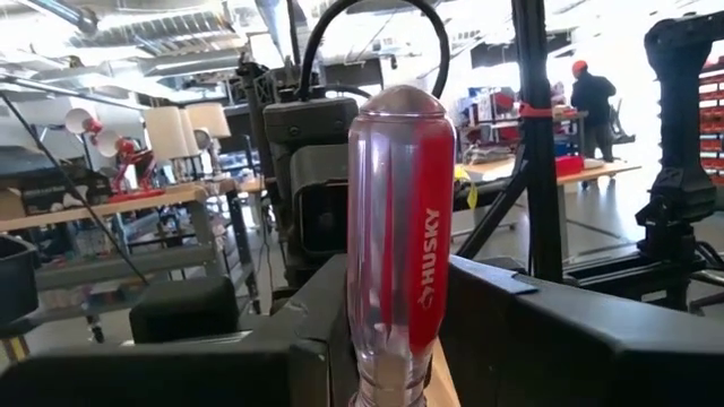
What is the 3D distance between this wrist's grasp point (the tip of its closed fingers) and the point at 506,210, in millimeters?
489

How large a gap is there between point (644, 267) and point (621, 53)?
4.734 meters

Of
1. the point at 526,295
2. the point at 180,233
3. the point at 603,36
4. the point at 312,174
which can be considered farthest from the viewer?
the point at 603,36

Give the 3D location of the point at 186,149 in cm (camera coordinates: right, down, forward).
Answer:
(-89.8, -28.8, 183.2)

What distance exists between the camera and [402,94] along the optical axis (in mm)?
71

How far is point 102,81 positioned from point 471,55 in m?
4.885

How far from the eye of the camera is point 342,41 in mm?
4806

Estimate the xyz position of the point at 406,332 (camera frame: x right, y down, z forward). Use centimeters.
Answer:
(0.9, 2.7, 8.0)

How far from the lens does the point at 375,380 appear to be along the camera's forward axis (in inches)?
3.41

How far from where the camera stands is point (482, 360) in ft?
0.226

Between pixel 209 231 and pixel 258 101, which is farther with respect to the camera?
pixel 209 231

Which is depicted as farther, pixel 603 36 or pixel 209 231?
pixel 603 36

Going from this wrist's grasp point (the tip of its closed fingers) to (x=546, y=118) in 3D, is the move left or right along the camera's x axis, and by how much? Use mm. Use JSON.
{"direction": "right", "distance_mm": 251}

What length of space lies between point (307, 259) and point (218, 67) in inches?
216.56

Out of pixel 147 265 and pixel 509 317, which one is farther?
pixel 147 265

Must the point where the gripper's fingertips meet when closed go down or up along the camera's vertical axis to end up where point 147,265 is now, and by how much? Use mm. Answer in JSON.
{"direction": "down", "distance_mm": 303}

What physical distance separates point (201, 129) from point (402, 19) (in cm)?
377.8

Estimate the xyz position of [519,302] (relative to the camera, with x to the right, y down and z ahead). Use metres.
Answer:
(0.026, 0.016, 0.060)

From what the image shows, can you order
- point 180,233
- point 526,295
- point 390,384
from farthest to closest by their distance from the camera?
point 180,233 > point 390,384 > point 526,295

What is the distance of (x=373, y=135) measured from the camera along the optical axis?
2.76 inches

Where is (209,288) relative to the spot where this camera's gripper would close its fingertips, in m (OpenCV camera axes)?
(-0.080, 0.018, 0.054)

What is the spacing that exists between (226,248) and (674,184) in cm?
218.7

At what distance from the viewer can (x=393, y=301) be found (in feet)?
0.254

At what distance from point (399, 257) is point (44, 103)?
6.035m

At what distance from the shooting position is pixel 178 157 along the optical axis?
182.5cm

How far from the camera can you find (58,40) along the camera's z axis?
4239 mm

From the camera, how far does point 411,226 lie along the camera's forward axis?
0.072 m
